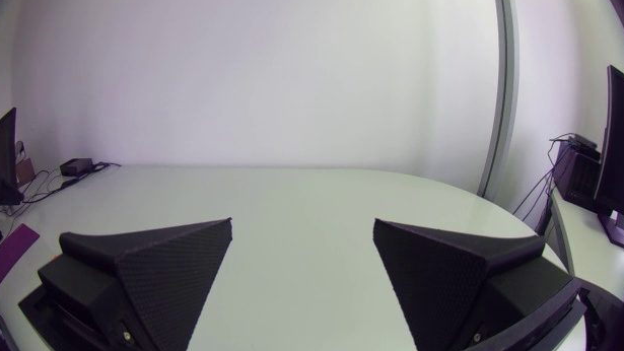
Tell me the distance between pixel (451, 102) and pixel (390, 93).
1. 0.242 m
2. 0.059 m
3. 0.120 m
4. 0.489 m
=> 1. 0.242 m
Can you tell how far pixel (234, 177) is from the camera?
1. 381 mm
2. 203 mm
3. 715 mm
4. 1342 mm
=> 3. 715 mm
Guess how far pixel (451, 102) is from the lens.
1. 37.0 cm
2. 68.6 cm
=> 2. 68.6 cm
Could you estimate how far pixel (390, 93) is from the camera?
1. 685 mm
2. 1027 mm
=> 1. 685 mm
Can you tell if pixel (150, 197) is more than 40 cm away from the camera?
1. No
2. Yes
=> 2. Yes
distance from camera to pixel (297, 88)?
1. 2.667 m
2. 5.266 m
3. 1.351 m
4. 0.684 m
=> 4. 0.684 m
